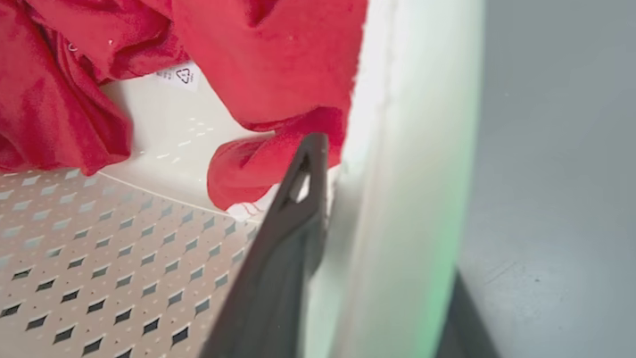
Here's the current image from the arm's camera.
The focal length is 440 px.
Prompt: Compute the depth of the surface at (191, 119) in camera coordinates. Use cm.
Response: 25

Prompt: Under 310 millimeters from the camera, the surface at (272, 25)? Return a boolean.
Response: true

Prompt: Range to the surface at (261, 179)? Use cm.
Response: 21

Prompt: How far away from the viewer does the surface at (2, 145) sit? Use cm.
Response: 24

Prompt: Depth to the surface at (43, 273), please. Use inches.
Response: 8

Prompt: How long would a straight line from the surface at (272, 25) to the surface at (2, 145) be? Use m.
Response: 0.18

